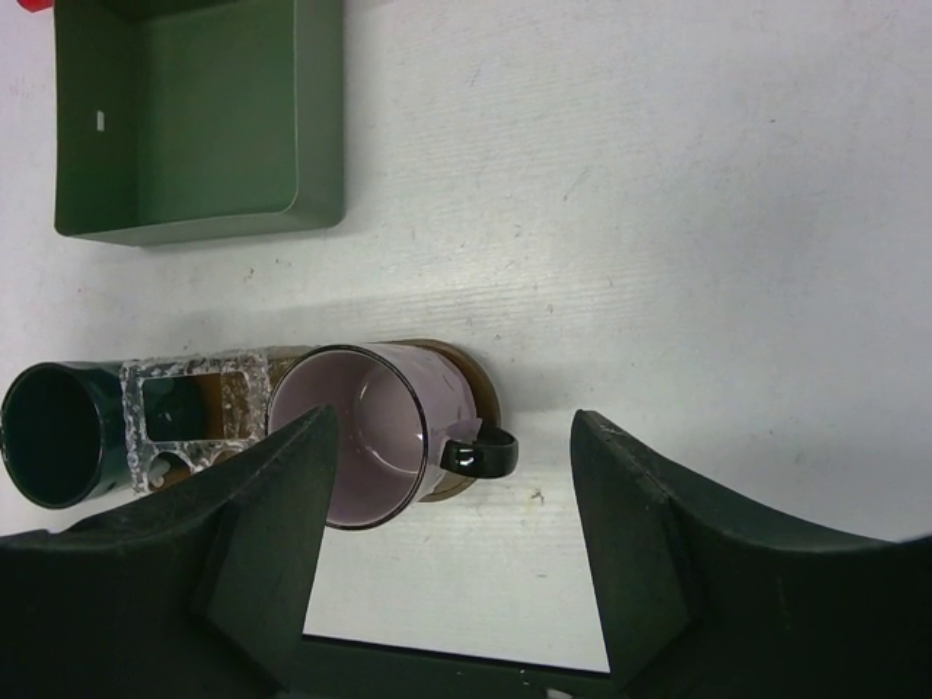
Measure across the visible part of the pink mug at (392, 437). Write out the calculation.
Actual size ≈ 7.6 cm
Edge pixels: (357, 345), (417, 500)
Apparent size = √((417 − 357)² + (500 − 345)²) = 166 px
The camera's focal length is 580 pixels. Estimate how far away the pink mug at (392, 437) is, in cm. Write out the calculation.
Depth = focal length × actual size ÷ apparent size = 580 × 7.6 ÷ 166 = 26.6 cm
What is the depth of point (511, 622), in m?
0.363
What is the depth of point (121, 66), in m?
0.446
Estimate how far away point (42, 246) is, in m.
0.499
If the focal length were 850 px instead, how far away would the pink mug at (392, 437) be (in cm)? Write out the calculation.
Depth = focal length × actual size ÷ apparent size = 850 × 7.6 ÷ 166 = 38.9 cm
